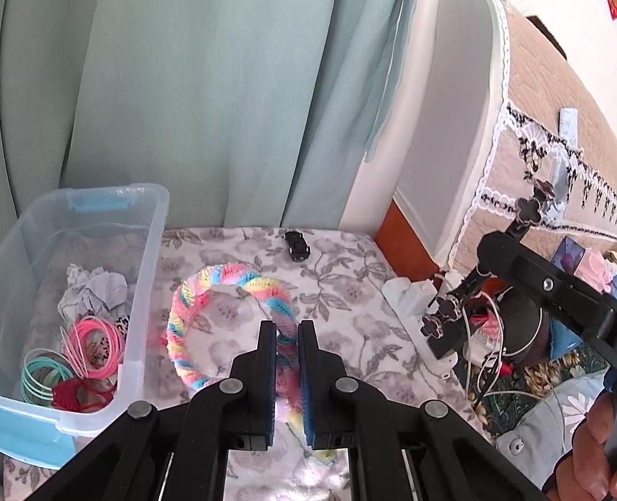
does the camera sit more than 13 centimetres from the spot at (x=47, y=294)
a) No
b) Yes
b)
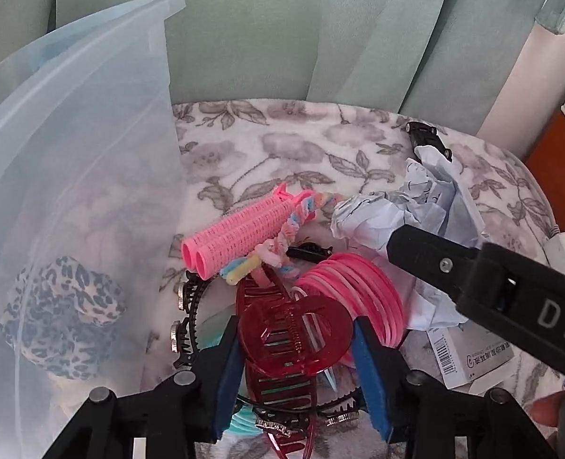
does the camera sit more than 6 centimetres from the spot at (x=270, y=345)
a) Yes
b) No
a)
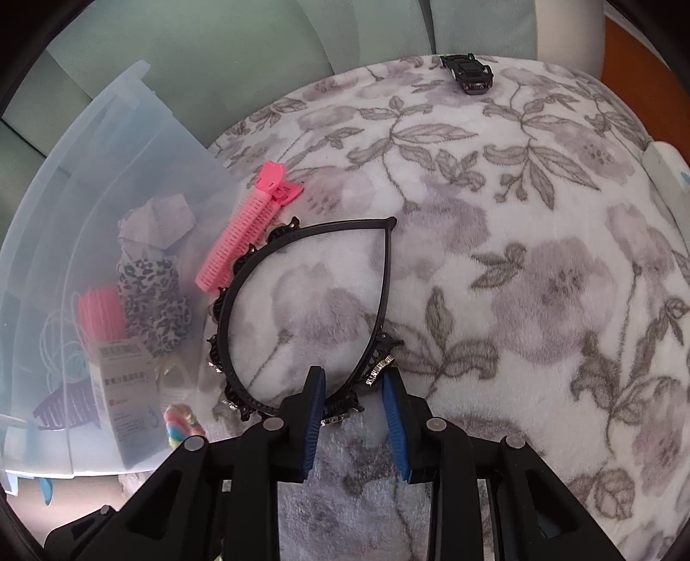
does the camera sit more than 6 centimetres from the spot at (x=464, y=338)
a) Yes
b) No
a)
